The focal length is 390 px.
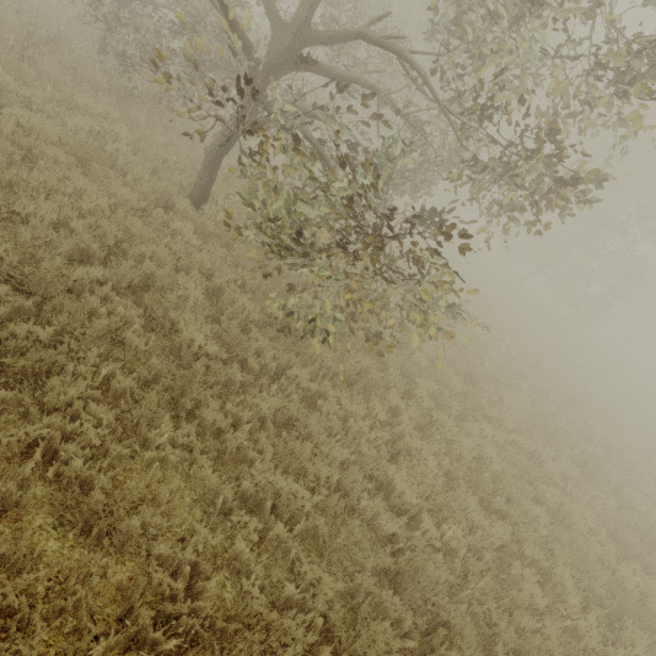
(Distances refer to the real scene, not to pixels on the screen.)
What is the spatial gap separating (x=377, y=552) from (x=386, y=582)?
0.40m

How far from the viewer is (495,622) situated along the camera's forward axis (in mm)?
5435

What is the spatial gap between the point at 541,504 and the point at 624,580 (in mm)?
1809

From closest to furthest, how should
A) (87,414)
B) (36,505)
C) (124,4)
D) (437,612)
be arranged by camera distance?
1. (36,505)
2. (87,414)
3. (437,612)
4. (124,4)

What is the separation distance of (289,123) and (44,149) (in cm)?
455

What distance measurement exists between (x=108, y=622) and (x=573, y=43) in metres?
7.27

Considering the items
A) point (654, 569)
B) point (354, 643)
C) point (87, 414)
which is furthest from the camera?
point (654, 569)

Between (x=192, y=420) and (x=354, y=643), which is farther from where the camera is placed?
(x=192, y=420)

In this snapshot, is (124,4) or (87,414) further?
(124,4)

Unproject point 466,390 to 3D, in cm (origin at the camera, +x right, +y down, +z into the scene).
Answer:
(356, 156, 1007)

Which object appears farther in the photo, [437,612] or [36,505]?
[437,612]

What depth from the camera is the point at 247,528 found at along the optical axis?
4345 mm

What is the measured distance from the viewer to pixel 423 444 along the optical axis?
22.8 ft

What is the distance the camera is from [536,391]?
1294 cm

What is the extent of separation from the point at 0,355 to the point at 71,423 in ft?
4.25

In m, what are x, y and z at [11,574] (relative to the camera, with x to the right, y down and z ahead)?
(-2.46, 1.91, 3.28)

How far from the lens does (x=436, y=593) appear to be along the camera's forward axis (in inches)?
201

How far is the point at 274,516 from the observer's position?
4.81 meters

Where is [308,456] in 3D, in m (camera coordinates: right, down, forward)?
(-0.23, 1.60, 5.06)

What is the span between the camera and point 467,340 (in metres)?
5.79

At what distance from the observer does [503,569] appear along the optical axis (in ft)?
20.4

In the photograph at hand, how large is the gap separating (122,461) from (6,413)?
1.19 meters

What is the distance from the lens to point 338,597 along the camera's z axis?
14.0 feet
